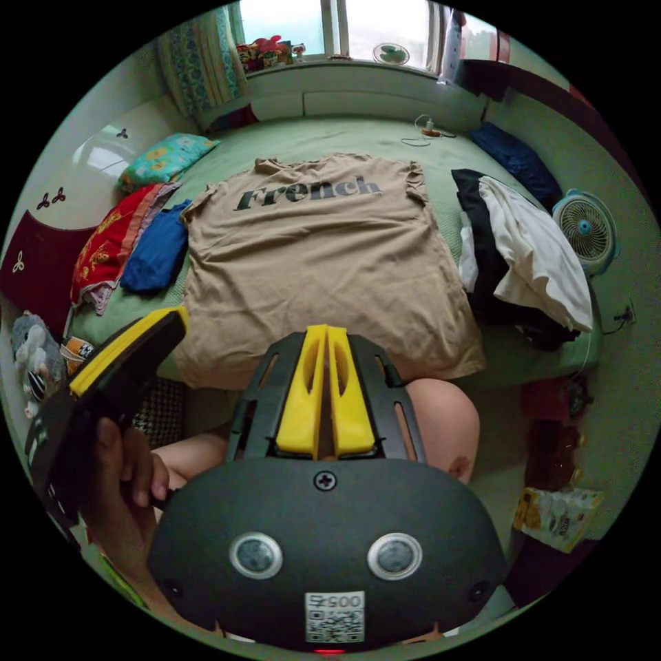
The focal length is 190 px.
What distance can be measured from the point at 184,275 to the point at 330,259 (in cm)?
30.5

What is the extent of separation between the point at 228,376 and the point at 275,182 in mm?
463

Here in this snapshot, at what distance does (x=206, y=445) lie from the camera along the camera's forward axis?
35.0 centimetres

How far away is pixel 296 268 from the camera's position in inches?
11.82

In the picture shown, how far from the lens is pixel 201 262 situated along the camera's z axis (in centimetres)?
31.6

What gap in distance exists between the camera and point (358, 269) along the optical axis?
0.950 ft

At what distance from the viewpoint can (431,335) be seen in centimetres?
24.8

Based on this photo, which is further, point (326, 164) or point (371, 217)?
point (326, 164)

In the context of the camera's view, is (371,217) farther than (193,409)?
No

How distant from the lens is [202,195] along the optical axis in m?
0.343

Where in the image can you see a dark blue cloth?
[513,158]

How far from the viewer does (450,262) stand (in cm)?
26.7

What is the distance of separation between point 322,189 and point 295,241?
0.172m

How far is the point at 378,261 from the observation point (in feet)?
0.957

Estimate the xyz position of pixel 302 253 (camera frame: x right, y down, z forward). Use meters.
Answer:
(-0.048, -0.137, 0.309)

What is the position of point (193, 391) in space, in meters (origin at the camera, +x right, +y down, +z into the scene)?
(-0.568, 0.239, 0.649)

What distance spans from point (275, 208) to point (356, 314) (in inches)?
11.69

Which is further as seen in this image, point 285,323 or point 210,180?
point 210,180
